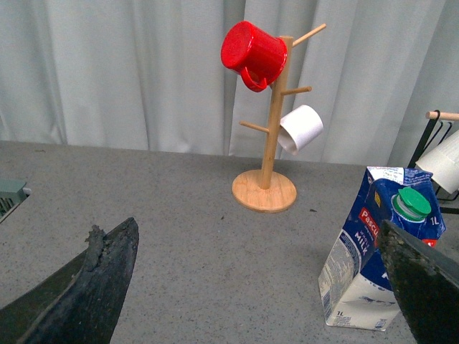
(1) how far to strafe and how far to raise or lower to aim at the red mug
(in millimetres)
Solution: right by 27 / up by 20
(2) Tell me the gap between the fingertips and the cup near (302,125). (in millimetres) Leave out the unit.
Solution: 430
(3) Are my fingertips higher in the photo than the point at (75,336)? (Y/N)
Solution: Y.
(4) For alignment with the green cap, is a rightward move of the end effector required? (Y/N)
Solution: Y.
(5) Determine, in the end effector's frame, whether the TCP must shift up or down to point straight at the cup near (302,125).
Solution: down
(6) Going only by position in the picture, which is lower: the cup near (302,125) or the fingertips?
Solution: The fingertips.
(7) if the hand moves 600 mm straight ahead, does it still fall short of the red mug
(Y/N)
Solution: N.
